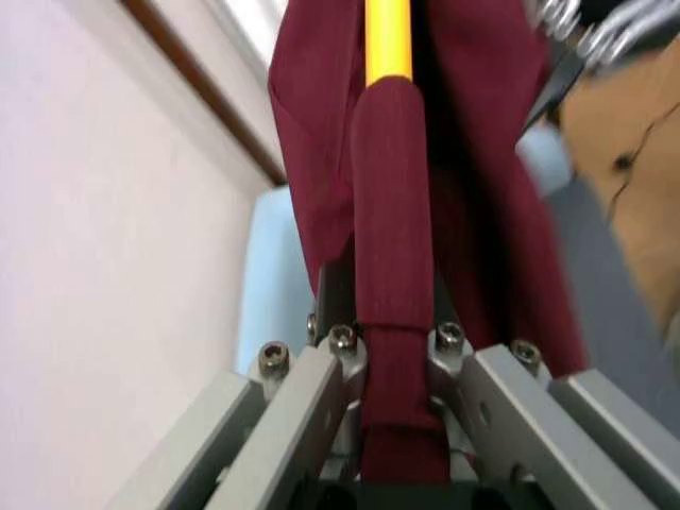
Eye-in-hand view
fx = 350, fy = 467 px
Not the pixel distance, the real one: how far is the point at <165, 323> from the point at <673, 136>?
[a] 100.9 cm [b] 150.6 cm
[b] 150.6 cm
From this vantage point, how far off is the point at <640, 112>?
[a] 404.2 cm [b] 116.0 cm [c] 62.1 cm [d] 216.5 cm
[b] 116.0 cm
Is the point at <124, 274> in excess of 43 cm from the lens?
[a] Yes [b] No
[a] Yes
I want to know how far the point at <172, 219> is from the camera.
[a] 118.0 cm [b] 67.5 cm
[b] 67.5 cm
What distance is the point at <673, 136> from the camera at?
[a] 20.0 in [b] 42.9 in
[b] 42.9 in
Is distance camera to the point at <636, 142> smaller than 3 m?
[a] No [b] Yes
[b] Yes
